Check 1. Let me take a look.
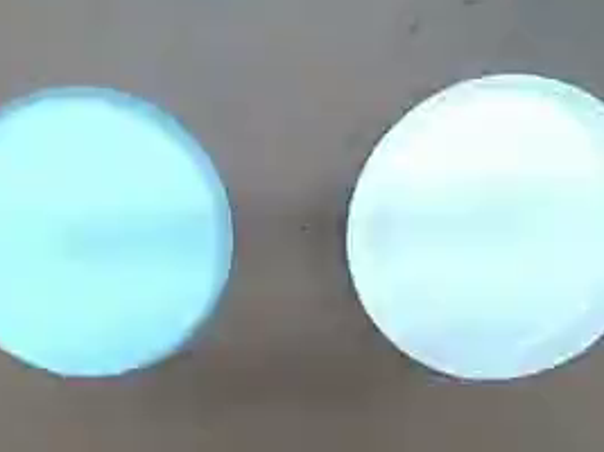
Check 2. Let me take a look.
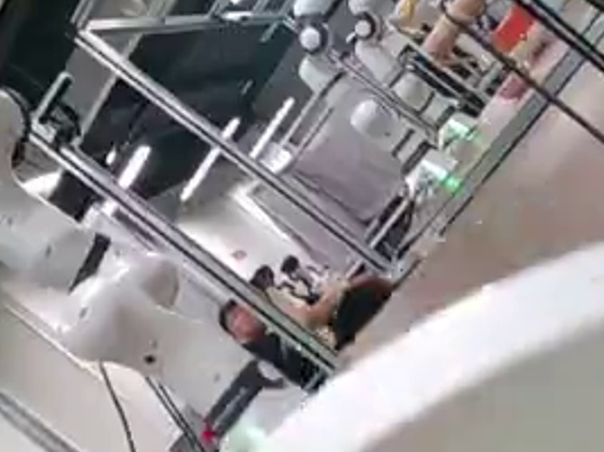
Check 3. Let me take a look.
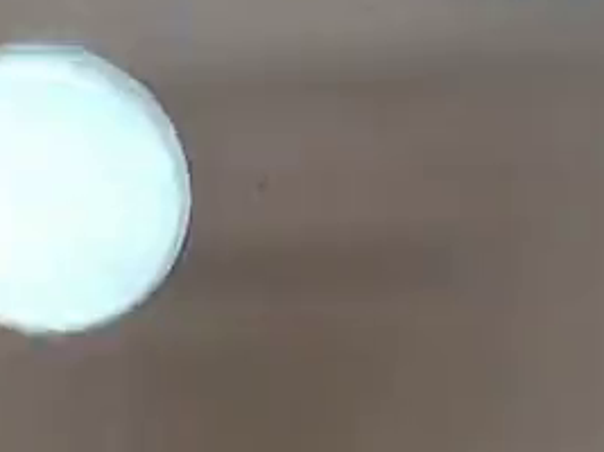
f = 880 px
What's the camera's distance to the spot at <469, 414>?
61.2 centimetres.
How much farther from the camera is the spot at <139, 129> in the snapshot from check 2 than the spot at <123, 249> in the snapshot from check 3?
632.3 centimetres.
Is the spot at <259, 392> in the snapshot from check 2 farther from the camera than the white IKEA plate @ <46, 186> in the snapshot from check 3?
Yes.
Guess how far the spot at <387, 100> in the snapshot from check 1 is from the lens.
53.8 centimetres.
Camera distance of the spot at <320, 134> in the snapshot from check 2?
662.5 centimetres.
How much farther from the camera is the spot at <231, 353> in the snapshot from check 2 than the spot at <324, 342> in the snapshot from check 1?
60.2 centimetres.
